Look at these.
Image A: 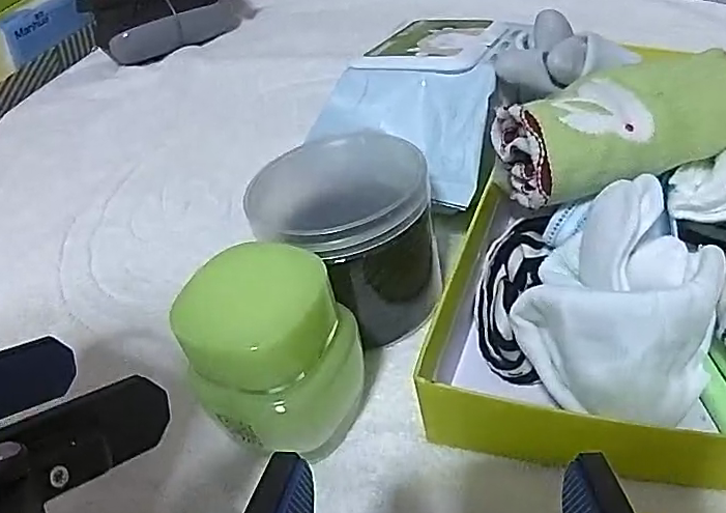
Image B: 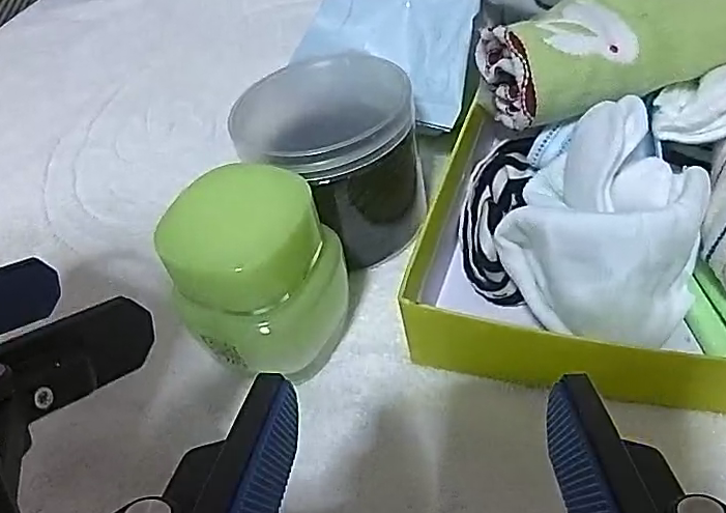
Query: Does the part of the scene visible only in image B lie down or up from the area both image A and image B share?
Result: down
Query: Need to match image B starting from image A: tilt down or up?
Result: down
